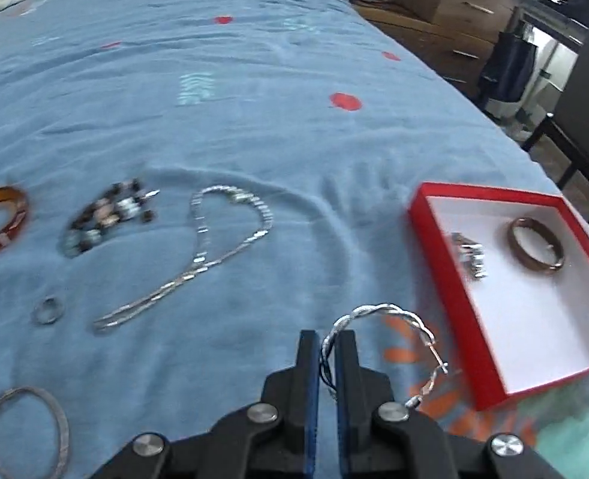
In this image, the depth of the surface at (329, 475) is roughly 0.179 m.
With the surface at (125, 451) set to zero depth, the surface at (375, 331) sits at 0.181 m.
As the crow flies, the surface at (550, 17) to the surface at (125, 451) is 1.602 m.
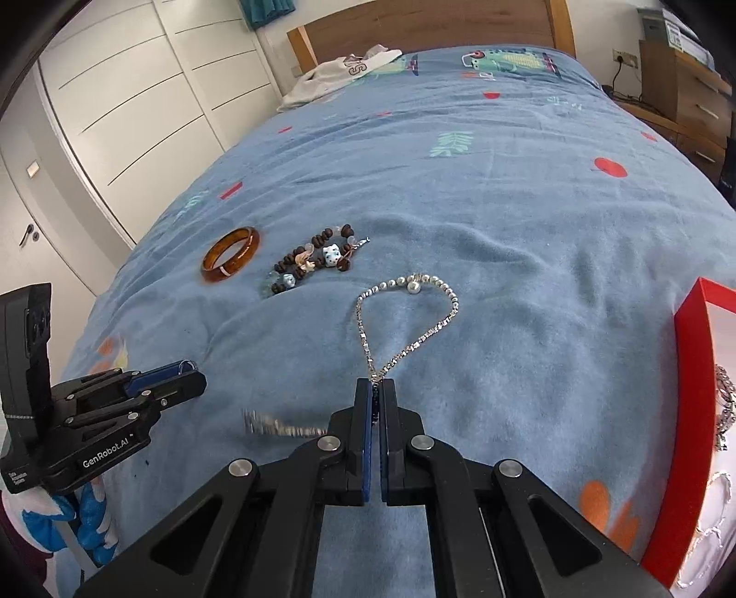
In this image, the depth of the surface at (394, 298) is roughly 0.170 m.
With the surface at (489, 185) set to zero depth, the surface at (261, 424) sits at -0.076 m.
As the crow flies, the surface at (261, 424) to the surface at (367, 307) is 0.094 m.
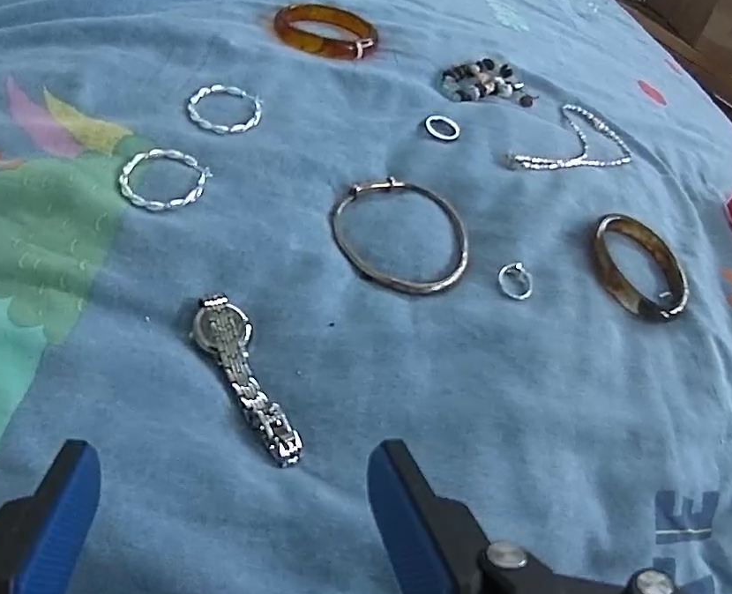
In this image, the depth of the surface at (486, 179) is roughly 0.304 m.
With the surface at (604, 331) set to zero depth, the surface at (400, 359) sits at -0.043 m.
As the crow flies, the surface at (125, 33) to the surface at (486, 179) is 0.238 m.
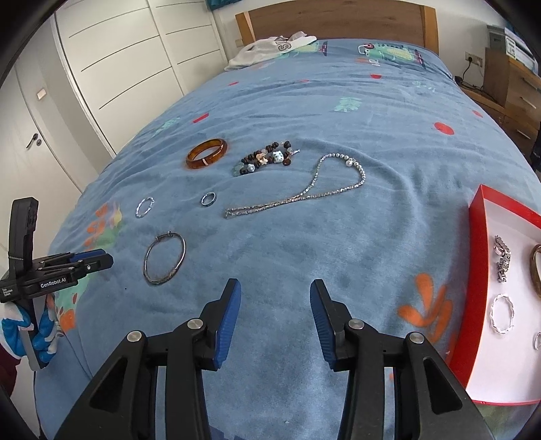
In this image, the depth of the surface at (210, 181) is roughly 0.271 m.
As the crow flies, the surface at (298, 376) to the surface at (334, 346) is 0.079 m.
